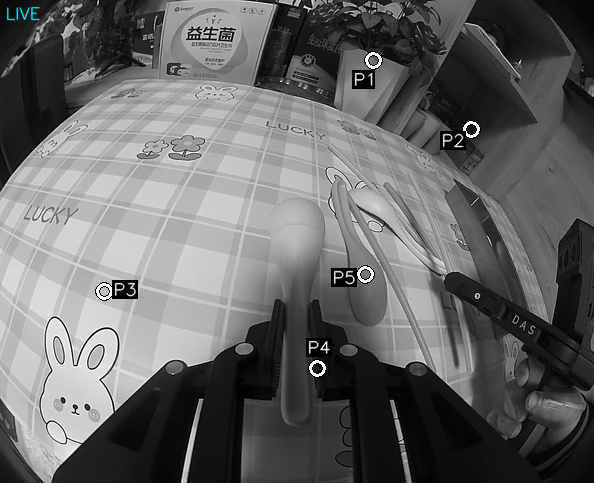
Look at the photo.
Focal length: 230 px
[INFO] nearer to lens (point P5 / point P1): point P5
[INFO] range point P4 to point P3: 0.149 m
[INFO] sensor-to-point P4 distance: 0.071 m
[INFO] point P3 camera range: 0.116 m
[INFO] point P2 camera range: 0.597 m
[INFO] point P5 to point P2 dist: 0.894 m
